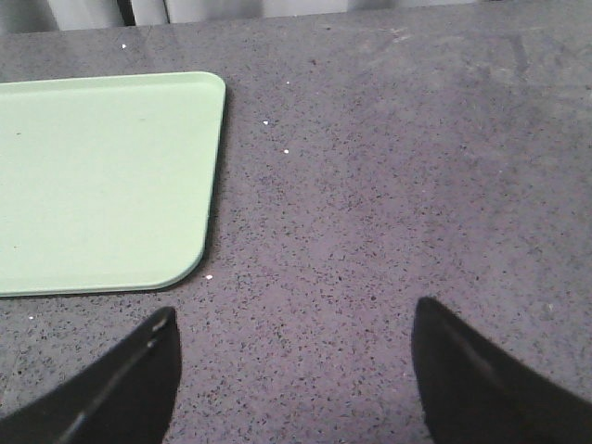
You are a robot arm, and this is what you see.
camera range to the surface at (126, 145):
428 millimeters
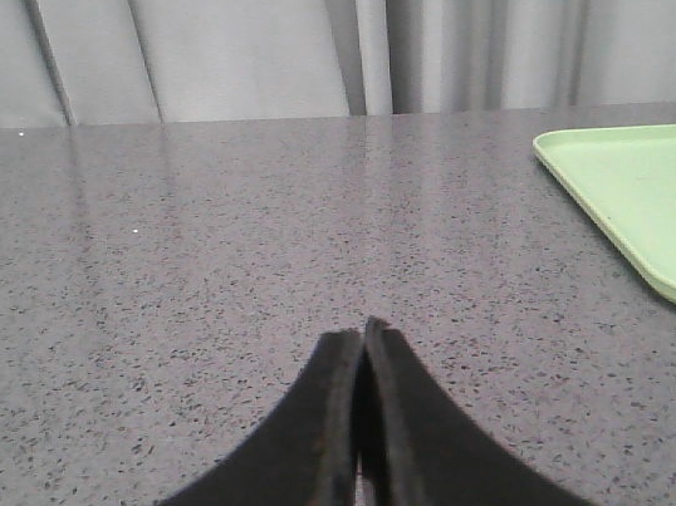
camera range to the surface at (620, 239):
308 millimeters
